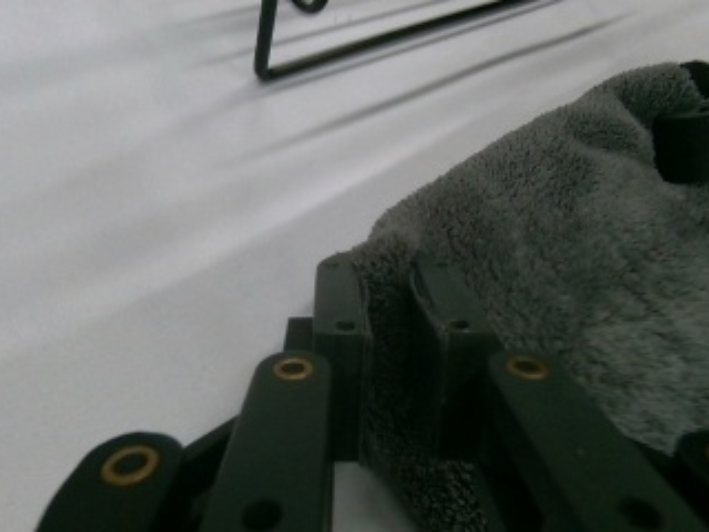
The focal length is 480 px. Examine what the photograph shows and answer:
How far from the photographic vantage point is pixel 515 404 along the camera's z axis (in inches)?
2.47

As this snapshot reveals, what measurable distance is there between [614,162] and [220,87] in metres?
0.122

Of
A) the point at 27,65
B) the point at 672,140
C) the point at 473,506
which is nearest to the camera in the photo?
the point at 473,506

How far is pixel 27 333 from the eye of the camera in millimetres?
102

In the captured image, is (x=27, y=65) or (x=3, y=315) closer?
(x=3, y=315)

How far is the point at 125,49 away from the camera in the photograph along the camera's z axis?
0.144m

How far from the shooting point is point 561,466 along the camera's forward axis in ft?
0.172

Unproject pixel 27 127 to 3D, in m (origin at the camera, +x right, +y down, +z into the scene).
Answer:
(-0.087, -0.037, 0.123)

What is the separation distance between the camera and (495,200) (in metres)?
0.120

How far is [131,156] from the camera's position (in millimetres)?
129

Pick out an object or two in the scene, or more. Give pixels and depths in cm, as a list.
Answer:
- plush cloth [614, 275]: 12.2 cm

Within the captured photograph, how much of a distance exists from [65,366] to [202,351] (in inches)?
1.15

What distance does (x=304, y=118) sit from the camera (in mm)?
153

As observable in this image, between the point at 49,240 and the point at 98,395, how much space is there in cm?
4.0

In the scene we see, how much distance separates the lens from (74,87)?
132 millimetres

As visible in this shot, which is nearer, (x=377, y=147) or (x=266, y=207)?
(x=266, y=207)

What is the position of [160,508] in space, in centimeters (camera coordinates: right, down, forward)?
(-2.1, 2.6, 5.1)

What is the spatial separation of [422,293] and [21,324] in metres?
0.087
